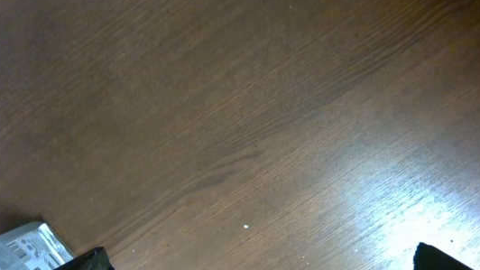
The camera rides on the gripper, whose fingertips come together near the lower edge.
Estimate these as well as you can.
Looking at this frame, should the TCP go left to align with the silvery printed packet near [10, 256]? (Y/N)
Y
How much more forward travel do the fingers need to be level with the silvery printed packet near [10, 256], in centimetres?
12.5 centimetres forward.
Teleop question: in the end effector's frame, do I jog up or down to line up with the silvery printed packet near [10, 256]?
Down.
